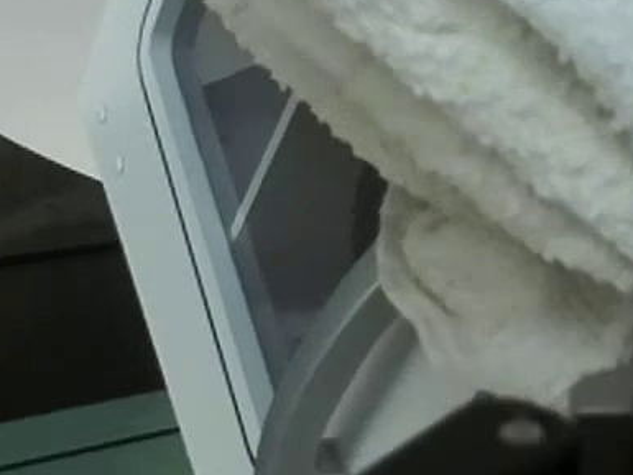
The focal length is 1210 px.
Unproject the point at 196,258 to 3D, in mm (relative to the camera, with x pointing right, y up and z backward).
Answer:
(-43, -8, -459)

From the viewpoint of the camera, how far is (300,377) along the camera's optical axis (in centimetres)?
33.1

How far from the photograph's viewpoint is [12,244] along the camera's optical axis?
176.7cm

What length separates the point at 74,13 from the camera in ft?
1.978

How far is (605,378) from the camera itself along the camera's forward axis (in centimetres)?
13.7

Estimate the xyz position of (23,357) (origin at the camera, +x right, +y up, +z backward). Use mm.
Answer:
(-437, -181, -1947)

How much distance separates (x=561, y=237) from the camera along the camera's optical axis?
135 mm

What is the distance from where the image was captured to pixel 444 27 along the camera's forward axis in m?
0.126

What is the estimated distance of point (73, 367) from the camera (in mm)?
1998

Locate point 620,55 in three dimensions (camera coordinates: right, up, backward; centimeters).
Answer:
(3.2, 1.9, -12.2)

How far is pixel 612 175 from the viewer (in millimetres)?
128

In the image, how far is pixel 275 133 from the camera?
0.436 metres
